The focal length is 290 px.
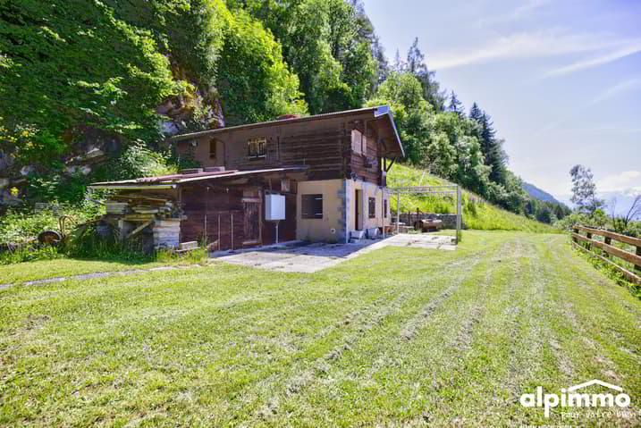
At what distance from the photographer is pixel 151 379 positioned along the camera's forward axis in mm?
2740

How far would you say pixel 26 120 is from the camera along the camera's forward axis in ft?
38.2

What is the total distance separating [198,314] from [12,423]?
223 centimetres

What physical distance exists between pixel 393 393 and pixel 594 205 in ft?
112

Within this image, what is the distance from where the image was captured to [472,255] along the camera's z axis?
10.5 m

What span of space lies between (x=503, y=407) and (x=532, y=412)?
0.22 m

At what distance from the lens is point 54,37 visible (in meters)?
12.7

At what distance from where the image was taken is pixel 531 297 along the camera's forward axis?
5.60 metres

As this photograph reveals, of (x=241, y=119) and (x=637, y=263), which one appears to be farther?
(x=241, y=119)

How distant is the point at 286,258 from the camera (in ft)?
31.1

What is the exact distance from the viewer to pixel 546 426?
234 cm

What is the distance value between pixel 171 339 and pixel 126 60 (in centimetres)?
1712

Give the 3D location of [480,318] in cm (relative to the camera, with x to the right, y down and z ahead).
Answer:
(241, 158, 441)

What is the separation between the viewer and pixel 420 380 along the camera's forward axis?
9.24 ft

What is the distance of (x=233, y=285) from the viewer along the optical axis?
6.02m

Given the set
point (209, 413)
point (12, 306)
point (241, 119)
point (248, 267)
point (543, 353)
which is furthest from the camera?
point (241, 119)

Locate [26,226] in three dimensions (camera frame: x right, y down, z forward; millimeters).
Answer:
(-8888, 378, 8852)

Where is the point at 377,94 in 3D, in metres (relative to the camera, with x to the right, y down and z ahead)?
(8.89, -18.61, 45.50)

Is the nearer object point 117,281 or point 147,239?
point 117,281

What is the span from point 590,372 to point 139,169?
54.2 ft

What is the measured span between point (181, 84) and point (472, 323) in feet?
64.3

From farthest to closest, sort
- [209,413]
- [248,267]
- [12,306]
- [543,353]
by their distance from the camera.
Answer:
[248,267]
[12,306]
[543,353]
[209,413]

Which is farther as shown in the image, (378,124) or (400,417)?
(378,124)
